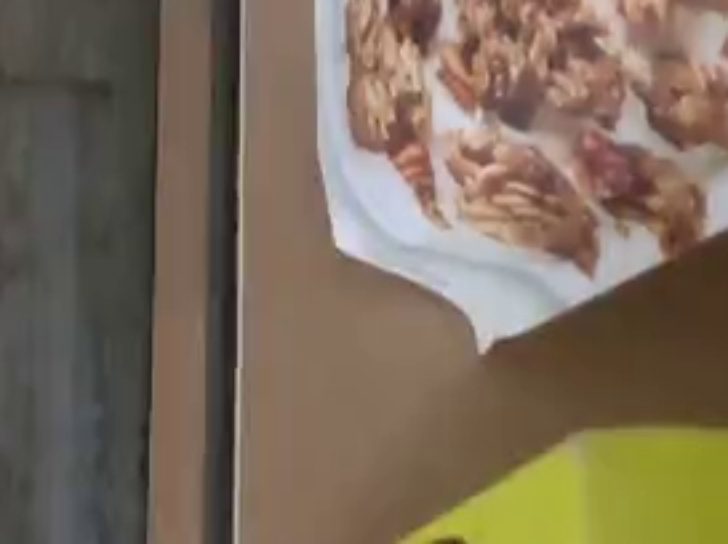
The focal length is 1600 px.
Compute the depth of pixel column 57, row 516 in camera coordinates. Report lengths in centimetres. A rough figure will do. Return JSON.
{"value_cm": 100}
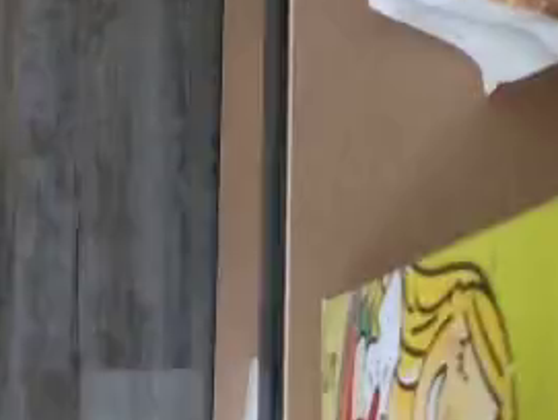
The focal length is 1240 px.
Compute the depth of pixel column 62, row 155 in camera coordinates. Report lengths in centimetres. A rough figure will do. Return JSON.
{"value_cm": 101}
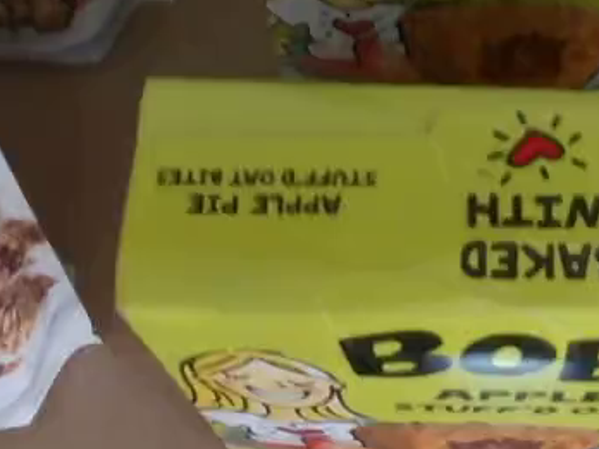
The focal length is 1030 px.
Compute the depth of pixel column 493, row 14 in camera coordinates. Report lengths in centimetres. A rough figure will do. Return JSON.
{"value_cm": 29}
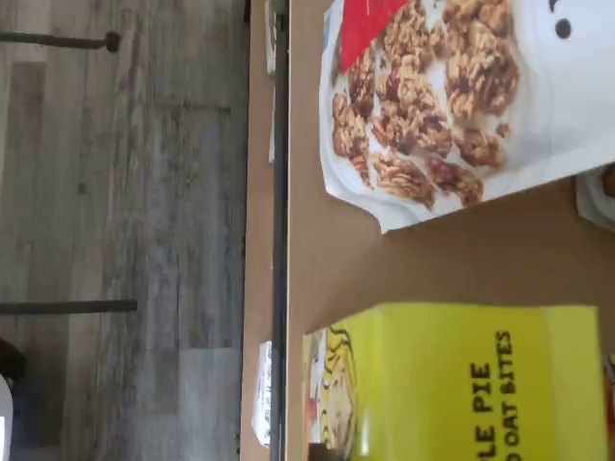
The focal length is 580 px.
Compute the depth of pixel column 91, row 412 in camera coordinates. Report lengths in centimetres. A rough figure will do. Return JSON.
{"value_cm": 92}
